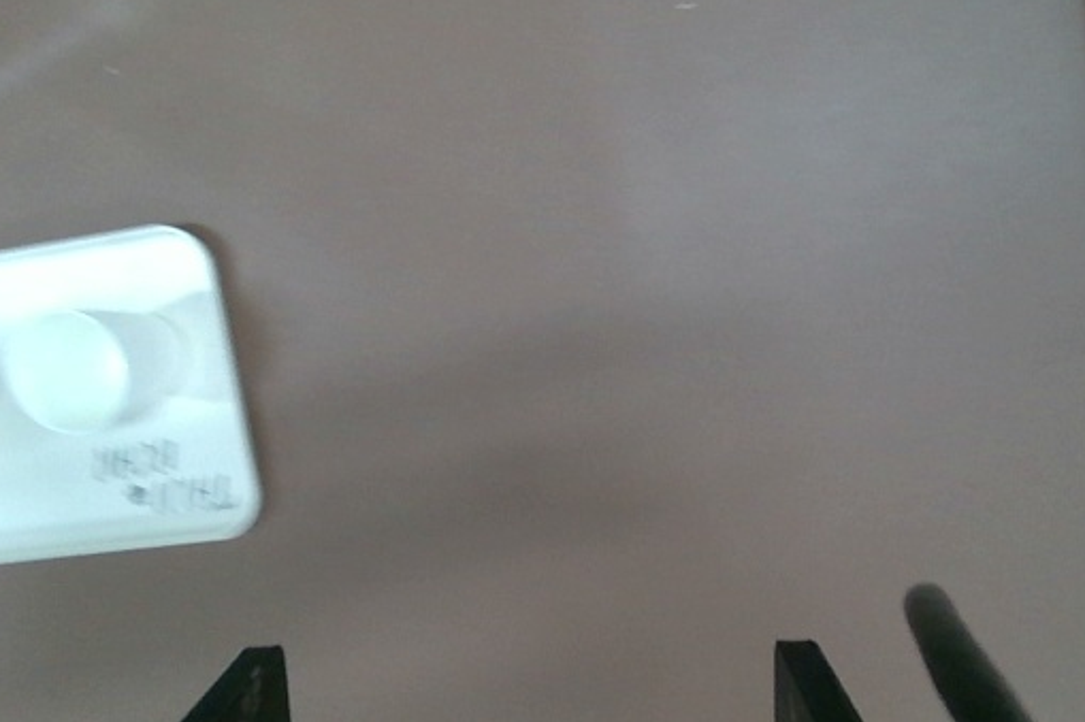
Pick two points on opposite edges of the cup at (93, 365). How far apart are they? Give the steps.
Physical size ≈ 7.6 cm
Edge pixels: (93, 312), (93, 431)
Size in pixels = 431 - 312 = 119 px
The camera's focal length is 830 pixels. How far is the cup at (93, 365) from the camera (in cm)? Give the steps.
Distance from the camera = focal length · physical size / size in pixels = 830 · 7.6 / 119 = 53.0 cm
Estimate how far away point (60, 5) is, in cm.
55.1
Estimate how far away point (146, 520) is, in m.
0.59
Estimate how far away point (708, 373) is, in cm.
53.1
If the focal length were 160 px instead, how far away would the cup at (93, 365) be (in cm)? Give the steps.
Distance from the camera = focal length · physical size / size in pixels = 160 · 7.6 / 119 = 10.2 cm
